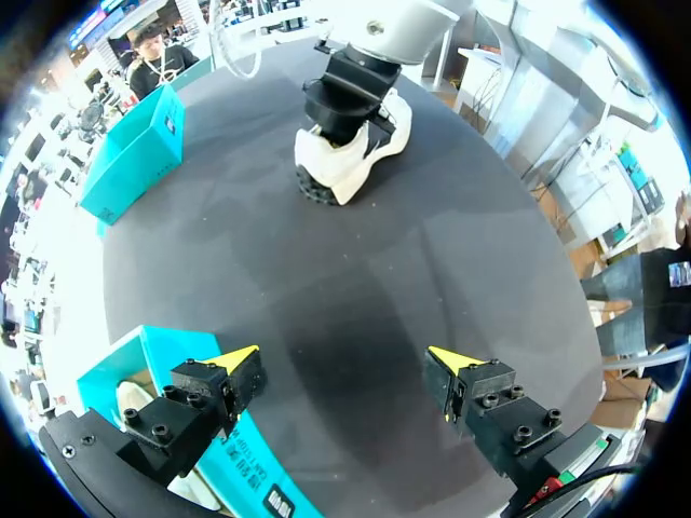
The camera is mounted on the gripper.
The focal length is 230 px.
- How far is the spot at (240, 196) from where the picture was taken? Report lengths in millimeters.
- approximately 359mm
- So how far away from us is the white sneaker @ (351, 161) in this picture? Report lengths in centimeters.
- approximately 29.5cm
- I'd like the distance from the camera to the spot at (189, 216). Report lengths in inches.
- approximately 13.9in
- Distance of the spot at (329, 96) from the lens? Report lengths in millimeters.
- approximately 184mm
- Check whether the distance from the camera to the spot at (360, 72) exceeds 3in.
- yes
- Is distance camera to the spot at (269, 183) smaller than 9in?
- no
